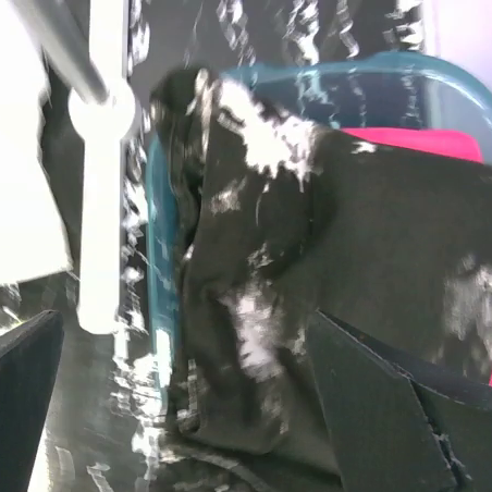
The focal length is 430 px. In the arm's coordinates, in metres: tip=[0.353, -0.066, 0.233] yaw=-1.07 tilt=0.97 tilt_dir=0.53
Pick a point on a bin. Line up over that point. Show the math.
Bin: pixel (159, 241)
Going straight down, the gripper lands at: (193, 316)
Offset right in the picture ≈ -0.024 m
Offset up in the picture ≈ 0.051 m
Picture right, in the arm's axes = (cos(yaw), sin(yaw)) = (cos(-1.07), sin(-1.07)) = (0.480, -0.877)
Picture up, in the arm's axes = (-sin(yaw), cos(yaw)) = (0.877, 0.480)
Move = offset right × picture right + offset up × picture up = -0.024 × (0.480, -0.877) + 0.051 × (0.877, 0.480) = (0.033, 0.046) m
Target = tip + move = (0.353, -0.066) + (0.033, 0.046) = (0.386, -0.020) m
Distance to move = √(0.033² + 0.046²) = 0.057 m
Lined up already (within 0.02 m)? 0.057 ≥ 0.02, so no
